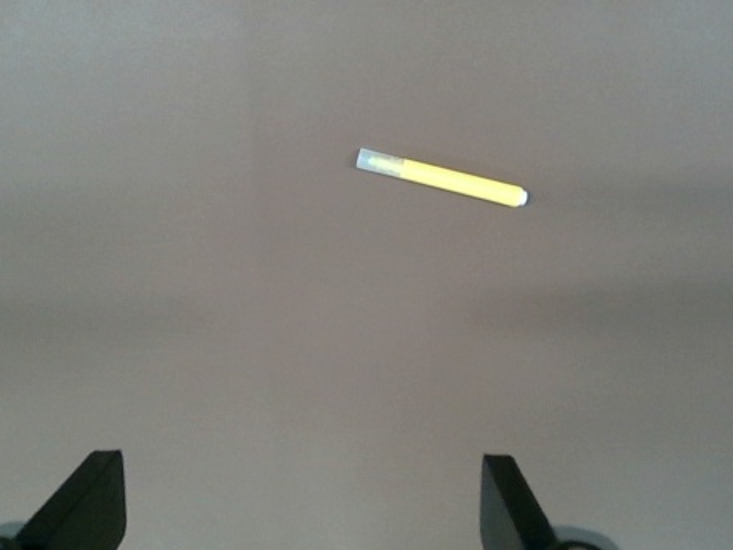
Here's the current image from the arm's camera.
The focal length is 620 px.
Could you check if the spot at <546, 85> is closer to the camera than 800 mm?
Yes
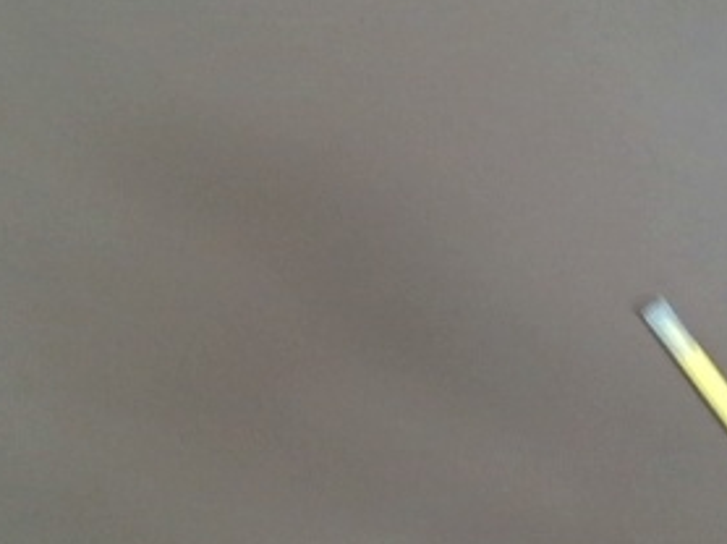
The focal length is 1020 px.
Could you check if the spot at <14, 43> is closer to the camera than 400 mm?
No
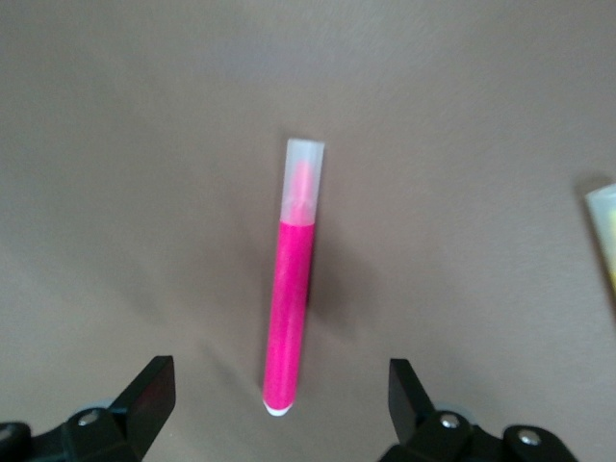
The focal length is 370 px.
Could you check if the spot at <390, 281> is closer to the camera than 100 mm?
No
